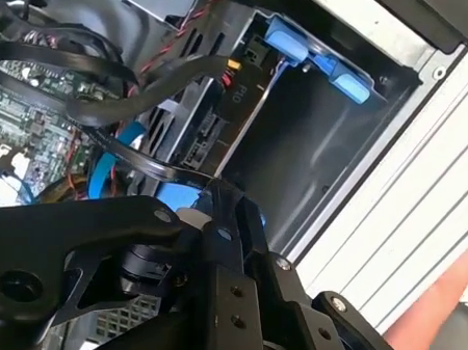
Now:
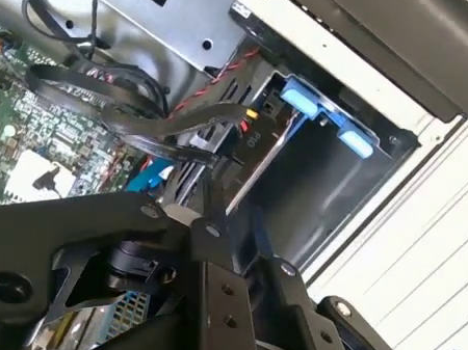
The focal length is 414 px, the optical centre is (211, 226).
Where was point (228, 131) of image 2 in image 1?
[206, 88]
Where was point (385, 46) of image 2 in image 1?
out of view
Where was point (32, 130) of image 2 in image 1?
out of view
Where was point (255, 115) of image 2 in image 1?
[237, 66]
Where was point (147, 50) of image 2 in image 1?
[89, 3]
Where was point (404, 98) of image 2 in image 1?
[403, 30]
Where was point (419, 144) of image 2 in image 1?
[420, 82]
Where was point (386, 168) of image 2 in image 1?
[381, 113]
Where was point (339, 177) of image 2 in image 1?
[325, 127]
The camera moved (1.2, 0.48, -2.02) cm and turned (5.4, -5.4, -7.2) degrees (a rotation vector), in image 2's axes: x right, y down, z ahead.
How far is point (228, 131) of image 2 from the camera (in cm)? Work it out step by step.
In image 1: (206, 88)
Lens distortion: small
Without the rotation = (206, 88) rotated by (-5.4, 5.4, 7.2) degrees = (259, 132)
Disparity in x = 259 - 228 = 31 px
Pixels from centre = 259 - 211 = 48 px
Depth = (focal length * move right - pixels from centre * move ahead) / disparity = (414 * 1.2 - 48 * (-2.02)) / 31 = (496.8 - (-96.96)) / 31 = 593.76 / 31 = 19.2 cm
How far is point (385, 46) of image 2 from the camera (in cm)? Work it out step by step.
In image 1: out of view, so can't triangulate
Depth ~ 15.0 cm
